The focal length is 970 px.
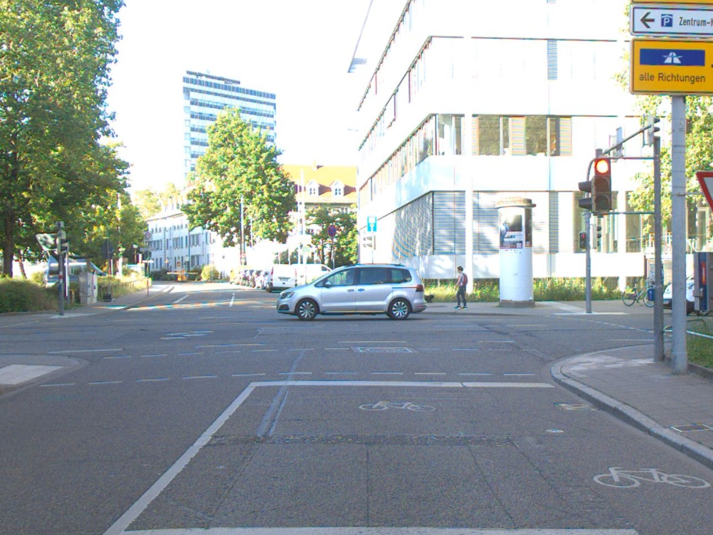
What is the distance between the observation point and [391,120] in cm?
6688

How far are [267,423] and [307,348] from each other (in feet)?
29.6

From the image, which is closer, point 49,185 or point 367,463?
point 367,463

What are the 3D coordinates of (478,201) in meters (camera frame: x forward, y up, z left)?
(49.54, 3.22, -6.24)

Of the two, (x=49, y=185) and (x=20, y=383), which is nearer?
(x=20, y=383)

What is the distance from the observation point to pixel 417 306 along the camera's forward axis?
101ft

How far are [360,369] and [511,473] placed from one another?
7.80 metres

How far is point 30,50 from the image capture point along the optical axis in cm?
3726

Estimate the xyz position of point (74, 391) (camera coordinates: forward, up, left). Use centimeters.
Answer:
(1395, -166, 396)

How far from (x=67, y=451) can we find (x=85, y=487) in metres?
1.75

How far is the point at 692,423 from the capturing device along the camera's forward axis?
988cm

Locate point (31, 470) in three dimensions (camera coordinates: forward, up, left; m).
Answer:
(8.30, -1.62, 2.70)

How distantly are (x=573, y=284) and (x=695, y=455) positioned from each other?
114ft

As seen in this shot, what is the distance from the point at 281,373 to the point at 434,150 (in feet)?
117

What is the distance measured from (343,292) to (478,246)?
20156 millimetres

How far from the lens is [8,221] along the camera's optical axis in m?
47.2

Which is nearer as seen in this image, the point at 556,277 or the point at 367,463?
the point at 367,463

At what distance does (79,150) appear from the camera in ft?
135

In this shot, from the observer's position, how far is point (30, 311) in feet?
128

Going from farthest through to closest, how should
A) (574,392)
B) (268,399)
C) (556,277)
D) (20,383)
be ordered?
(556,277) > (20,383) > (574,392) > (268,399)

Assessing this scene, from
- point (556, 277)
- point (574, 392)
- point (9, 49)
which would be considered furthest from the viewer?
point (556, 277)

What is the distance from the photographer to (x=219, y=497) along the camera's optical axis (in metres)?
6.74

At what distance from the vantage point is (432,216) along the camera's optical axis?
49754 millimetres
